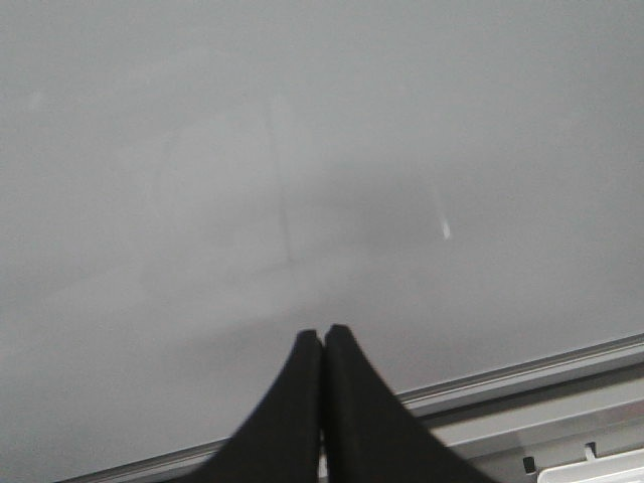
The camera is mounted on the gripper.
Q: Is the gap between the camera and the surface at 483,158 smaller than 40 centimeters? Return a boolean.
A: true
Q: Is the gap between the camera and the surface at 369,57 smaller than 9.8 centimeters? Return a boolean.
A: false
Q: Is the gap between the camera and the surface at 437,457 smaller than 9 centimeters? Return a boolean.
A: true
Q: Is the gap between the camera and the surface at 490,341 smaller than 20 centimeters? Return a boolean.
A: false
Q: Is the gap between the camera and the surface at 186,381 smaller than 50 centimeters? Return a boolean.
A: true
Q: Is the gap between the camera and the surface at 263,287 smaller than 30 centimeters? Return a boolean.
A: true
